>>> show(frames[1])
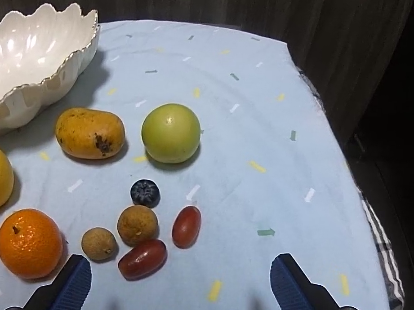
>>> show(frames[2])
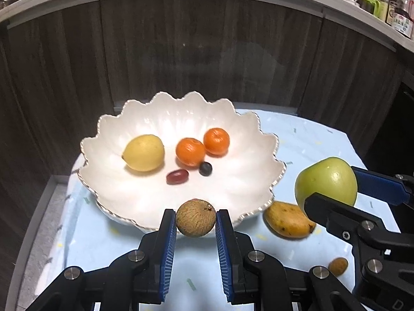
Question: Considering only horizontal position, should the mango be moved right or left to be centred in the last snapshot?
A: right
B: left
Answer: B: left

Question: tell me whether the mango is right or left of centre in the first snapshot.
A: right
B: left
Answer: B: left

